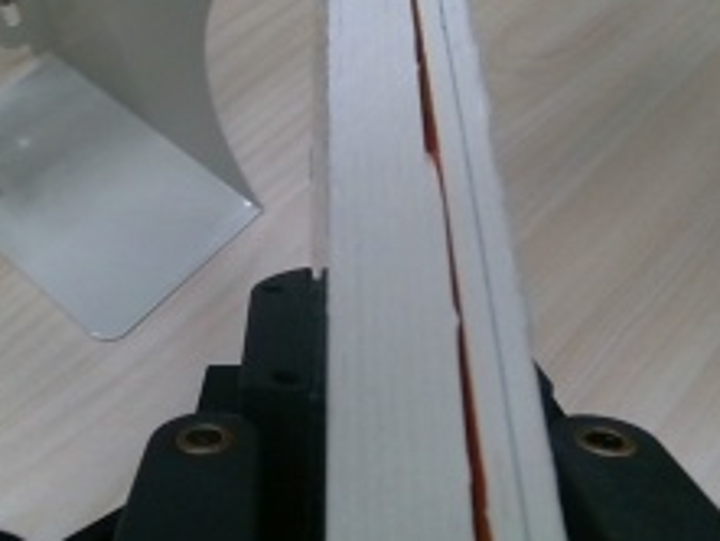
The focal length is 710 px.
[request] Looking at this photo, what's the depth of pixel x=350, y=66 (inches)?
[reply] 3.7 inches.
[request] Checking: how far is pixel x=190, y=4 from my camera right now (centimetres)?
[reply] 23.3 centimetres.
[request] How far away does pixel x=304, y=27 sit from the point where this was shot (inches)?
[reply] 13.9 inches.
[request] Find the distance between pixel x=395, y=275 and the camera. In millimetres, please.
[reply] 75 millimetres.
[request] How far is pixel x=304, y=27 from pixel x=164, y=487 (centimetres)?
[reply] 31.7 centimetres.
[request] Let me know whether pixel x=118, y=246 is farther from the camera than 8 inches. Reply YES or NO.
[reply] YES.
